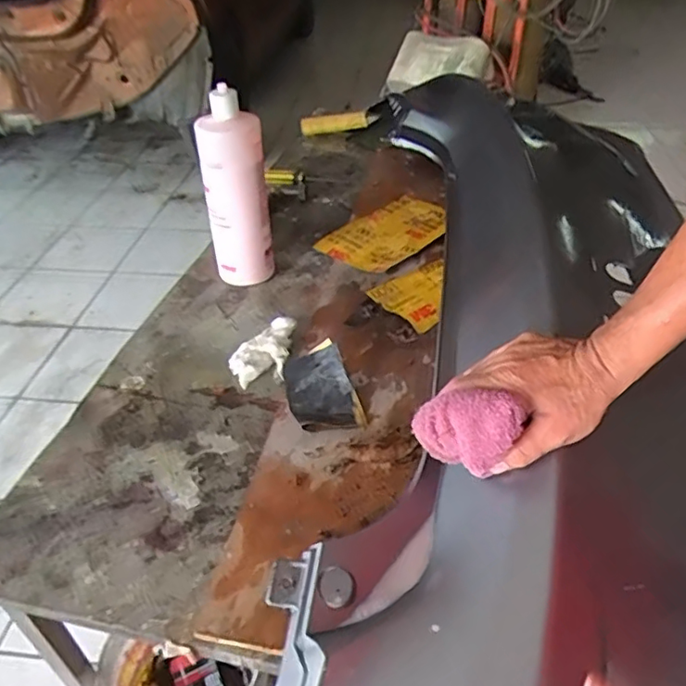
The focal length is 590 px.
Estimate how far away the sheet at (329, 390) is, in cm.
64.1
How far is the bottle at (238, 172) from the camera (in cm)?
77.8
